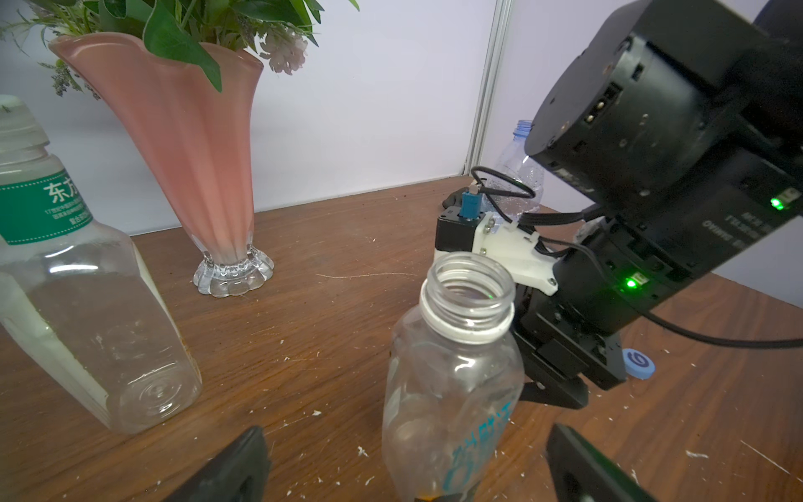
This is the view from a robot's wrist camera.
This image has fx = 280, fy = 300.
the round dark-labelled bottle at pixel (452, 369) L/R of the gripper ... right
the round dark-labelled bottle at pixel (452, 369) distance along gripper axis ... 3.0 centimeters
